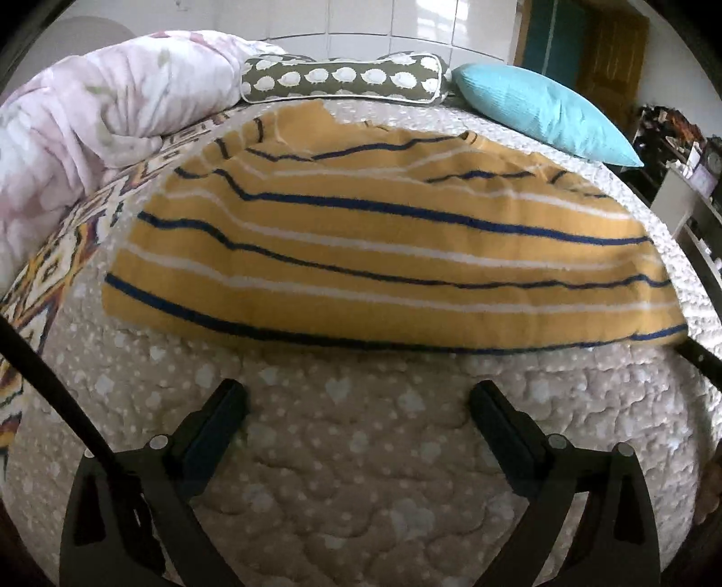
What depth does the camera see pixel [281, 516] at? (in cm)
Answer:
7.5 cm
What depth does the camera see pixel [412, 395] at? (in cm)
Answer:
11.0 cm
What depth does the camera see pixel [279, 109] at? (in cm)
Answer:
19.8 cm
